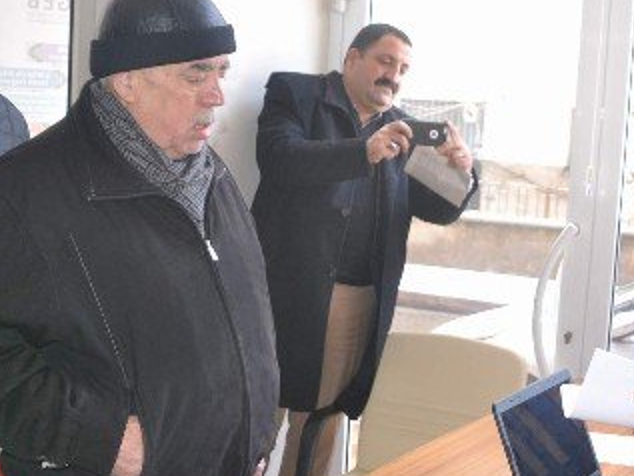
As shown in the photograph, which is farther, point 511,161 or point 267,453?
point 511,161

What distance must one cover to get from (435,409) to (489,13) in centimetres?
143

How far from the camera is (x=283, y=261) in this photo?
3364 millimetres

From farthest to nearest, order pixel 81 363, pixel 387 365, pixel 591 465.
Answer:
pixel 387 365, pixel 591 465, pixel 81 363

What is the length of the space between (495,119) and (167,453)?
230 centimetres

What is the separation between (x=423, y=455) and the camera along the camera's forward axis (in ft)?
8.24

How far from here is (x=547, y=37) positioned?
3.62m

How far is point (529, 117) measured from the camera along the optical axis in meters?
3.68

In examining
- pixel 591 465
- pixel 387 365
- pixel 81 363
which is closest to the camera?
pixel 81 363

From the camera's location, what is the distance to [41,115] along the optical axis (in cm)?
332

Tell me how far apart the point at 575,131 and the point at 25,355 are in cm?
230

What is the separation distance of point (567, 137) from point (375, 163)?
0.80 metres

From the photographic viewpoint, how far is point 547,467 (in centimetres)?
210

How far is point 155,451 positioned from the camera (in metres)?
1.77

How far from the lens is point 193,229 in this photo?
6.07 feet

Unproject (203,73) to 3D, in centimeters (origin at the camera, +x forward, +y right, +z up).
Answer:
(191, -20, 29)

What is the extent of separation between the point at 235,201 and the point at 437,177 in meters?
1.41

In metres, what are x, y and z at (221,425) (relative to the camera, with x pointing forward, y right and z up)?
(1.83, -0.16, -0.32)

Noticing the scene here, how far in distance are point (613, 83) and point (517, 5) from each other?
45 cm

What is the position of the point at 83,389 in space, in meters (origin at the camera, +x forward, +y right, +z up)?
(1.75, -0.37, -0.24)

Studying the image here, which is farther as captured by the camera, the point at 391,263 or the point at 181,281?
the point at 391,263

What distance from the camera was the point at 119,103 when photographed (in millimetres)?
1898

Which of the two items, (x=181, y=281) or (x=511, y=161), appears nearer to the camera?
(x=181, y=281)
